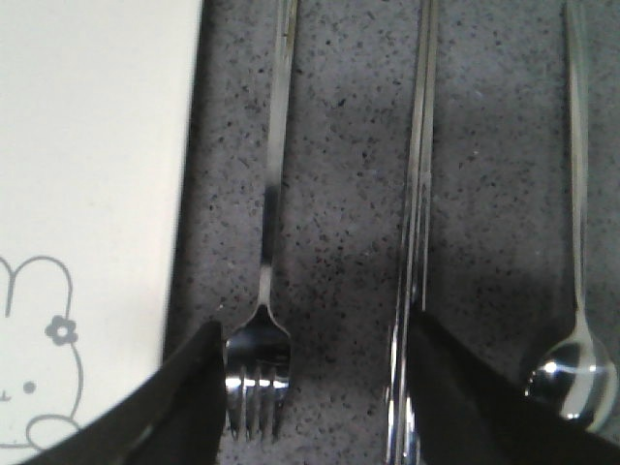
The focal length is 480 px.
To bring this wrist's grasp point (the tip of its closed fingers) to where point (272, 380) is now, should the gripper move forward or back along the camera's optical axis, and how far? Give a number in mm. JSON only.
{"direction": "forward", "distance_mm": 58}

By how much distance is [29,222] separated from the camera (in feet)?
0.62

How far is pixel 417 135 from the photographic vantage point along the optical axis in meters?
0.20

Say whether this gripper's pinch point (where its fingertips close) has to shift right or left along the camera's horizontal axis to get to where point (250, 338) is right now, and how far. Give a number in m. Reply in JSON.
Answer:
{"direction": "left", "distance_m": 0.024}

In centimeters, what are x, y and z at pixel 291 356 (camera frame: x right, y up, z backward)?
(-0.6, -5.0, -17.8)

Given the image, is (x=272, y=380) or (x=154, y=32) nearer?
(x=272, y=380)

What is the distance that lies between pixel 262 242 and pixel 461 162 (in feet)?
0.29

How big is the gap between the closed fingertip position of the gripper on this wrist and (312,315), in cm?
7.5

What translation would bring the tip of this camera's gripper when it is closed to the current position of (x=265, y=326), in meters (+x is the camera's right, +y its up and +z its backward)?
(-0.018, -0.008, -0.062)

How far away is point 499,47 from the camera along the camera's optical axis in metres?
0.20

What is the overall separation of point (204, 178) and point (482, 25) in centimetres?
13.4

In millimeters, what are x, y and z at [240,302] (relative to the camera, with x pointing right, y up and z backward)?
(-26, -33, -191)

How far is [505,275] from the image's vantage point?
0.20 meters

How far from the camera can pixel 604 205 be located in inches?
7.89

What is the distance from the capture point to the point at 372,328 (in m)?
0.19

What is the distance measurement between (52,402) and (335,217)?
0.13 metres

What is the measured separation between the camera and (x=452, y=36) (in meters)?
0.20

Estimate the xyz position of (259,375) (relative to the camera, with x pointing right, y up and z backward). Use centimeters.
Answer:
(-1.7, -5.6, -17.4)

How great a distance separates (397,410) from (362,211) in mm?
79

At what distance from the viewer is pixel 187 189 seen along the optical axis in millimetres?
194

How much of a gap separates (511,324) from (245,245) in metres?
0.11

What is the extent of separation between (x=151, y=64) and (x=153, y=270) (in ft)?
0.27

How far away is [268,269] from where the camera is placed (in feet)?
0.62

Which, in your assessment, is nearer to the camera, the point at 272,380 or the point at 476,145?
the point at 272,380
